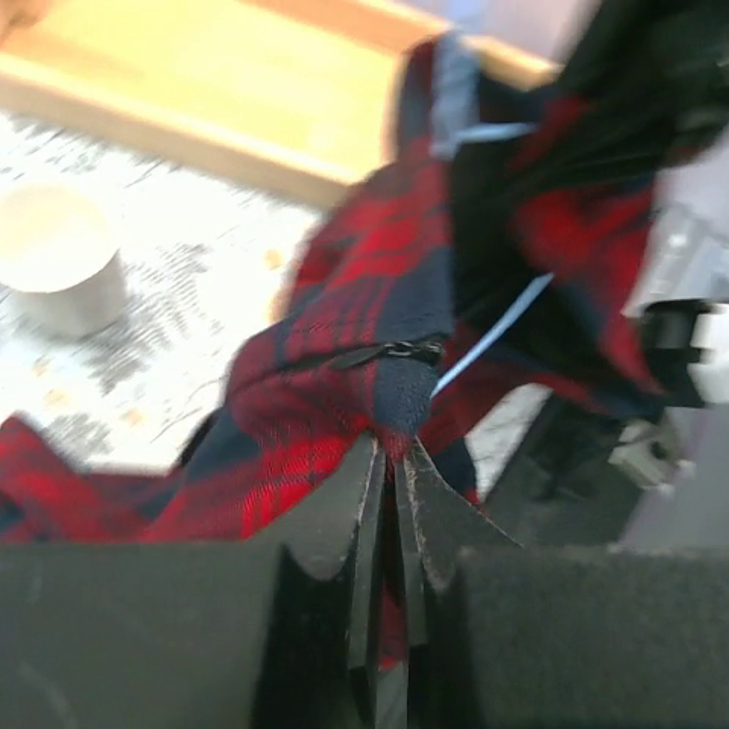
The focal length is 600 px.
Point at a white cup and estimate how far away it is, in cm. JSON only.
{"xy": [44, 236], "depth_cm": 38.0}
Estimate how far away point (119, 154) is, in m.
0.53
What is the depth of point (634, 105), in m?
0.22
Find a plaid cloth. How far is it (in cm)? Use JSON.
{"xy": [310, 386], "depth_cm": 14.1}
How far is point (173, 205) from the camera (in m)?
0.53
